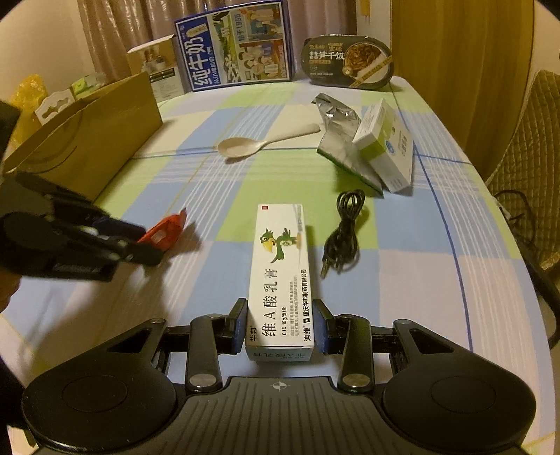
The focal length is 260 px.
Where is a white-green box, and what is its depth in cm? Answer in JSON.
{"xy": [387, 147], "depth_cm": 23.6}
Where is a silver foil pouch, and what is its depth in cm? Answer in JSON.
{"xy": [341, 140], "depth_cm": 25.2}
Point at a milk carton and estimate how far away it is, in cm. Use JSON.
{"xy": [235, 46], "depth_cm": 50.6}
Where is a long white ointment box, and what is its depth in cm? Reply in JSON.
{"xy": [280, 277], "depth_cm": 15.1}
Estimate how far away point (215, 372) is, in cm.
6.1
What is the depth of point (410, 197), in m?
0.256
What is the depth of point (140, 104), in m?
0.394
